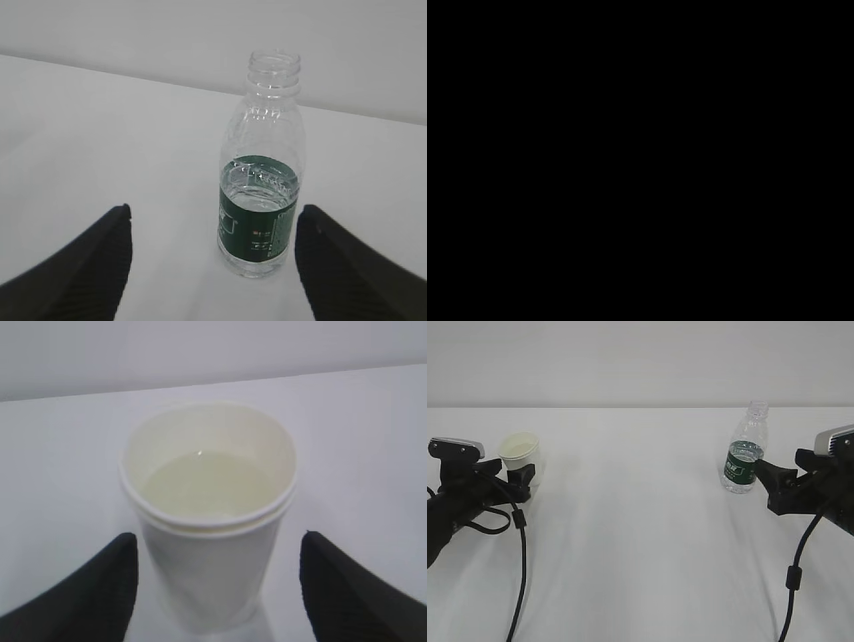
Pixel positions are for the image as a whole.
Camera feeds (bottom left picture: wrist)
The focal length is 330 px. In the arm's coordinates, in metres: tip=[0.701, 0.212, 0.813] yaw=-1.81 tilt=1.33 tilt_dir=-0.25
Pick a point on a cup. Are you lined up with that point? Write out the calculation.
Cup: at (209, 582)
Going straight down, the gripper lands at: (214, 630)
Error right in the image: about -0.002 m
Error up in the image: about 0.024 m
Image right, in the arm's axes = (cos(yaw), sin(yaw)) = (cos(-1.81), sin(-1.81)) = (-0.237, -0.972)
Image up, in the arm's axes = (-sin(yaw), cos(yaw)) = (0.972, -0.237)
Move = error right * image right + error up * image up = -0.002 * (-0.237, -0.972) + 0.024 * (0.972, -0.237) = (0.024, -0.004) m
Goal = tip + move = (0.701, 0.212) + (0.024, -0.004) = (0.725, 0.208) m
Length of the move = sqrt(0.024^2 + (-0.004)^2) = 0.024 m
Lined up (within 0.02 m)? 0.024 >= 0.02, so no
